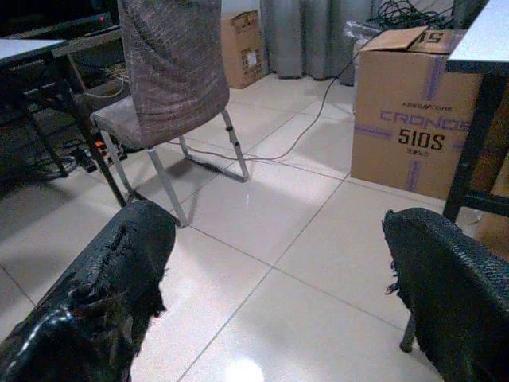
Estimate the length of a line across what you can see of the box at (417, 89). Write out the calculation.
True span ≈ 60.7 cm
Edges: (408, 189), (424, 27)
Apparent span = √((424 - 408)² + (189 - 27)²) = 163 px
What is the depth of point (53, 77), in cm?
108.1
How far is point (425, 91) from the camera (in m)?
1.010
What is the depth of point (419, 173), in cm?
117.8
